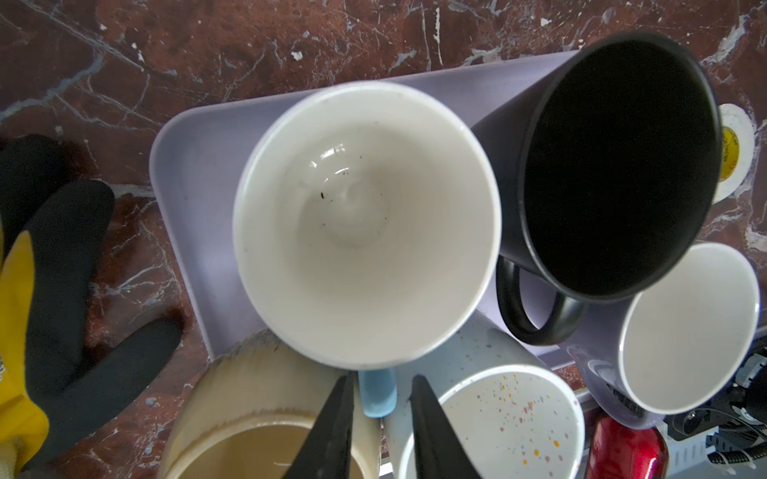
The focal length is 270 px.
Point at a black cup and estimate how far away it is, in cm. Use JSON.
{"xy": [603, 145], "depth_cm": 13.6}
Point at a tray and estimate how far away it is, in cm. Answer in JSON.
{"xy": [203, 145], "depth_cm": 16.0}
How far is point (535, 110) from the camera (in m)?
0.088
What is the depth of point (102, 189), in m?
0.144
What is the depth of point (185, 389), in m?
0.186
